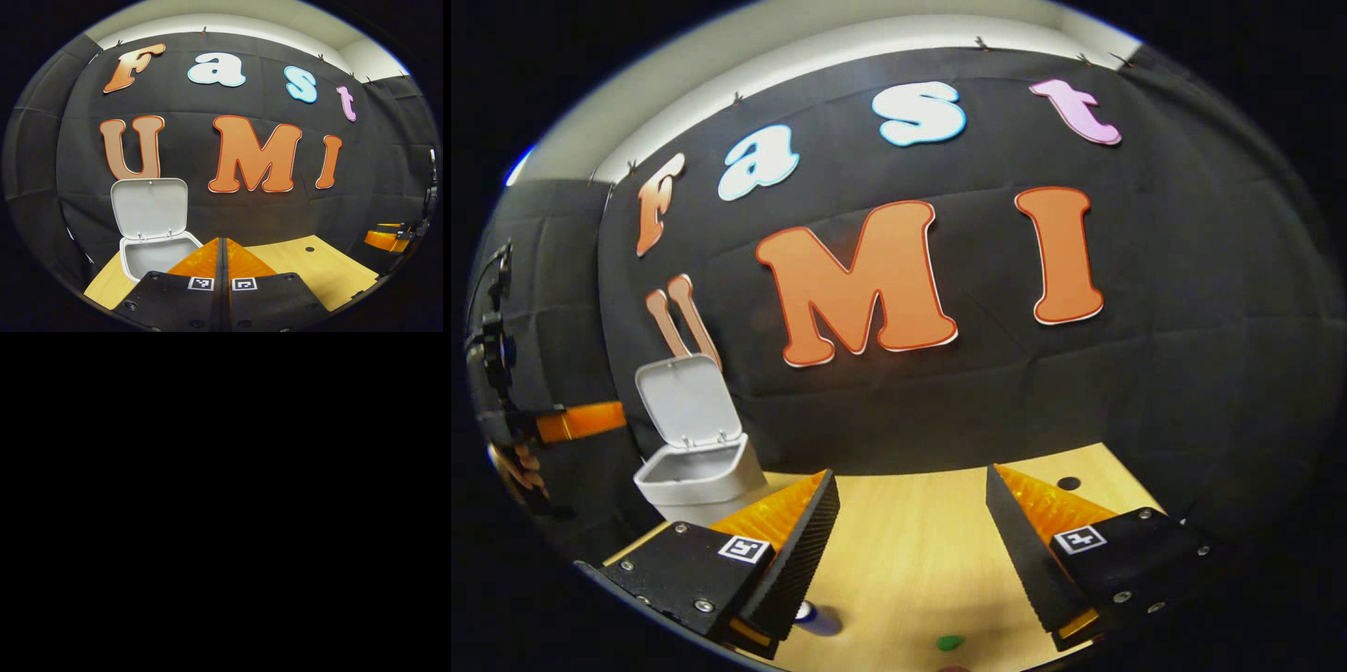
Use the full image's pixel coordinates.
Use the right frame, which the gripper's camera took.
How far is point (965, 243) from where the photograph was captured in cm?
49.9

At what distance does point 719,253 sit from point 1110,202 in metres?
0.85

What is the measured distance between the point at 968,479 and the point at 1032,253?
1.779 feet

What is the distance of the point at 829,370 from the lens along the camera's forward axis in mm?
568

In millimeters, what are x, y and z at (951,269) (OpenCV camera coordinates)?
(93, -134, 510)

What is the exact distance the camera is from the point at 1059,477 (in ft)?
1.57

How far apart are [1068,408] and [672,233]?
1.04 metres

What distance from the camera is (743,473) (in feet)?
1.16

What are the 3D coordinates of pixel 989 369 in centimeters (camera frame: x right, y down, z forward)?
(17.0, 7.1, 54.2)

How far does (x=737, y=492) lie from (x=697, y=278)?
1.713ft

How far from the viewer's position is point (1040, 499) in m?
0.09

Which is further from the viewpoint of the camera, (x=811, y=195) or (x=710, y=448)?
(x=811, y=195)

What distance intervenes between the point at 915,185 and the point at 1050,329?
39.6cm

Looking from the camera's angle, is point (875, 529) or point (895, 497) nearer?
point (875, 529)

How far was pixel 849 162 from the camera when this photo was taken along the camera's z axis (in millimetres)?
483

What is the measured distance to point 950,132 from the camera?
0.45 metres

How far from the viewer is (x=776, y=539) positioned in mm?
73

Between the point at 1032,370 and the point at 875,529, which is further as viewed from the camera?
the point at 1032,370

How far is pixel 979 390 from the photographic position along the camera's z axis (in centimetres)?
55.3

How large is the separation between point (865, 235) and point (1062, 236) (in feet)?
1.22

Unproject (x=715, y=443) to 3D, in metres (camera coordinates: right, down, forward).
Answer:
(-0.316, 0.206, 0.414)
